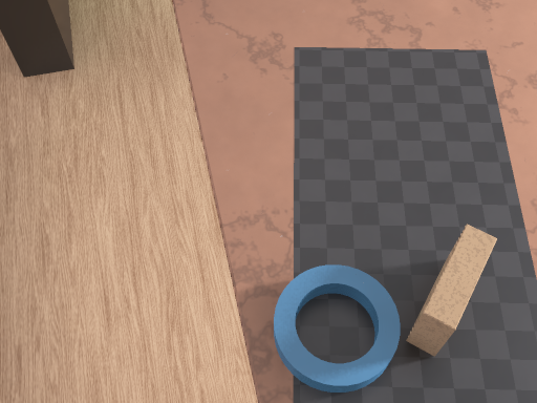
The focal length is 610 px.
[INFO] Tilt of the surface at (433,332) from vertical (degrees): 0
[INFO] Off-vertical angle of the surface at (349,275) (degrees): 90
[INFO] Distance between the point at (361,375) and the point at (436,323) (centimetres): 8
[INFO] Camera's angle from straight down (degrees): 31
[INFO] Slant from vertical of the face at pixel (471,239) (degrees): 90
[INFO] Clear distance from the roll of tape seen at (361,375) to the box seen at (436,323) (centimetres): 1
